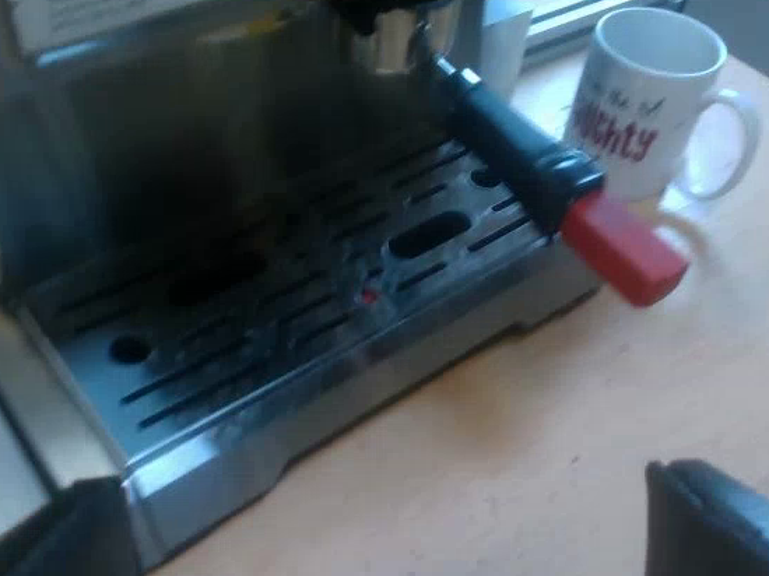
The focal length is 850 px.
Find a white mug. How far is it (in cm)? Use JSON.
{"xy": [620, 87], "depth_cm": 52.0}
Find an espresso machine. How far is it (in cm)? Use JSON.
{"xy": [231, 209], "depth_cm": 45.2}
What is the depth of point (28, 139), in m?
0.35
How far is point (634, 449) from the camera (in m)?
0.44
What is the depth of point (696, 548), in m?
0.10
